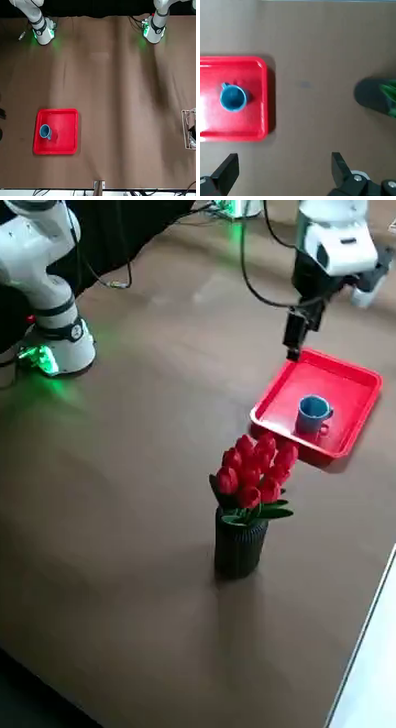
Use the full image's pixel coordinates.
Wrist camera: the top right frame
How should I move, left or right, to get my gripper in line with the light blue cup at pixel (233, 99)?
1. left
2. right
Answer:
1.
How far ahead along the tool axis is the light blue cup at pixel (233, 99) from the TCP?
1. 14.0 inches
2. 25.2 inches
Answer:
1.
